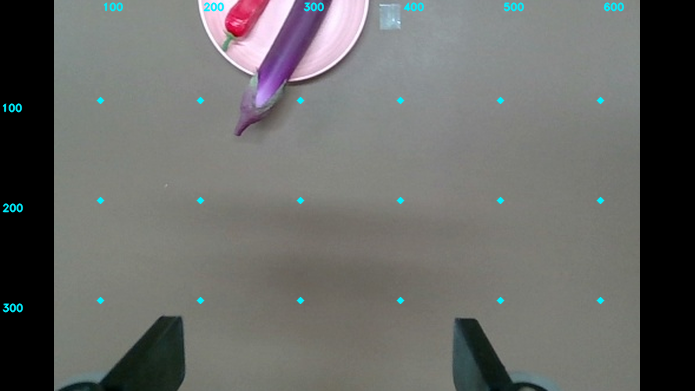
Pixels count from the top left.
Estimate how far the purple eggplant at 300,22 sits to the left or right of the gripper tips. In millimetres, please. left 46 mm
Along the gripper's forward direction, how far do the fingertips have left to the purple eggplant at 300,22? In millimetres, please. approx. 366 mm
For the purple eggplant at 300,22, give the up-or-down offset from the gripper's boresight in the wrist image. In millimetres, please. up 180 mm
